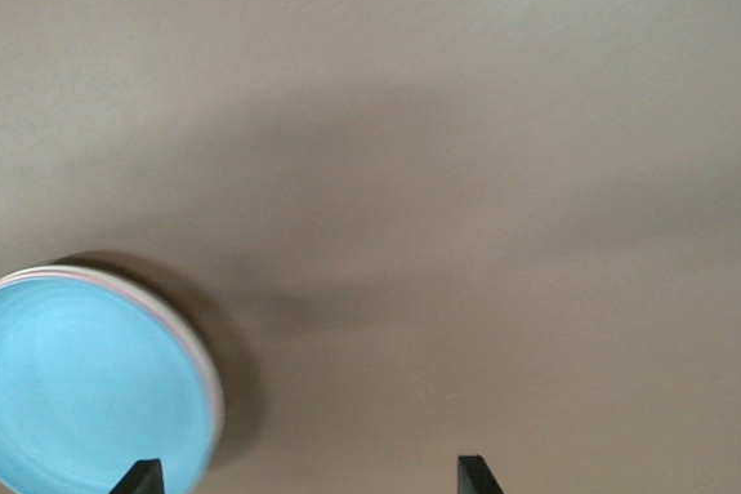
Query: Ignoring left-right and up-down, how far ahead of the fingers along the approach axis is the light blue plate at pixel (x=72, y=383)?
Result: 0.196m
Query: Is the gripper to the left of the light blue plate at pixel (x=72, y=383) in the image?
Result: no
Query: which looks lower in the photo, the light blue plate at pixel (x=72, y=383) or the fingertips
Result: the fingertips
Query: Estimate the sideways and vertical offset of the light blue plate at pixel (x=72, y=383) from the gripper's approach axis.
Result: left by 0.186m / down by 0.037m
